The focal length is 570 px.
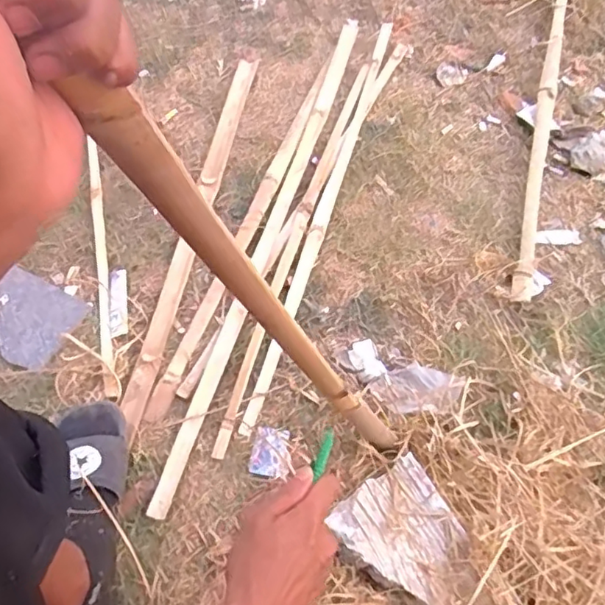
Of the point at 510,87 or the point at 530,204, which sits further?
the point at 510,87

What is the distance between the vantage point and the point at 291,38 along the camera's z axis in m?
1.119

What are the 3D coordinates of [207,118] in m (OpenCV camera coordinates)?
(-0.171, -0.333, 1.028)

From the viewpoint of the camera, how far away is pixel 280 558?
0.411 meters

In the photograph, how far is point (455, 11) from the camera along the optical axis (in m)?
1.142

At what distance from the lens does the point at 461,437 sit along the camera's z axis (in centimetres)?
67.9

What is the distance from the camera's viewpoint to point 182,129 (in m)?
1.019

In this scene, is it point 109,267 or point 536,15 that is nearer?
point 109,267

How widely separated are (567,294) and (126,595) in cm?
70.8

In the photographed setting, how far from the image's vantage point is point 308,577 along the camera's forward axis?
416 mm

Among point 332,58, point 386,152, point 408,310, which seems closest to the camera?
point 408,310

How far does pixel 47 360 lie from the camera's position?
80.5cm

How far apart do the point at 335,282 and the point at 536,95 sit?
0.555 meters

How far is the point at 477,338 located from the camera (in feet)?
2.628

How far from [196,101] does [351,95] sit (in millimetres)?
286

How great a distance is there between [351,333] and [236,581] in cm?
45.7

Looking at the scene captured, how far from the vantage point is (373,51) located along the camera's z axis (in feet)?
3.482

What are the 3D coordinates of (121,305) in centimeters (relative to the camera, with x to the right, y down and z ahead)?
(-26.6, 0.4, 83.8)

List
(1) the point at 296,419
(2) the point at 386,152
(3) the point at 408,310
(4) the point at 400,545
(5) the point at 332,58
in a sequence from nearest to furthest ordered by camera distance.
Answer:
(4) the point at 400,545 → (1) the point at 296,419 → (3) the point at 408,310 → (2) the point at 386,152 → (5) the point at 332,58

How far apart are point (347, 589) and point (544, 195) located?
2.238 ft

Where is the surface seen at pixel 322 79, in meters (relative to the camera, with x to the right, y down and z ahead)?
(0.037, -0.409, 1.046)

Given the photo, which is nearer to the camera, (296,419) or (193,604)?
(193,604)

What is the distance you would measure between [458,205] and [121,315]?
1.804 feet
